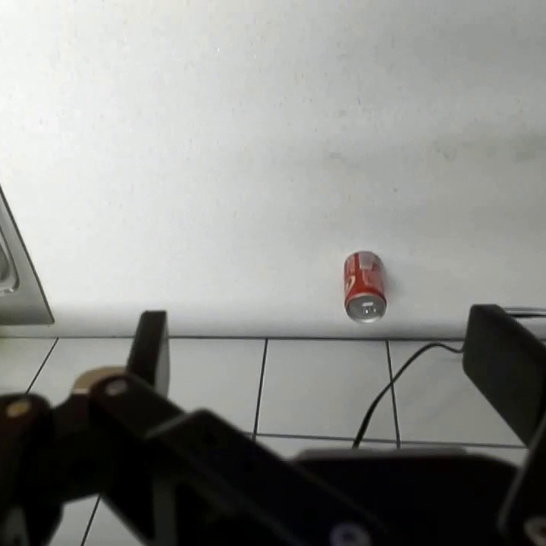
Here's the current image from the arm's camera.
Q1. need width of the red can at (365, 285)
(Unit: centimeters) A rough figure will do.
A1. 6 centimeters or so.

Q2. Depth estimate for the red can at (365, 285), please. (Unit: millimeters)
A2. About 765 millimeters.

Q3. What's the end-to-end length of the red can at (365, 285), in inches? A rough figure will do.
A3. About 4 inches.

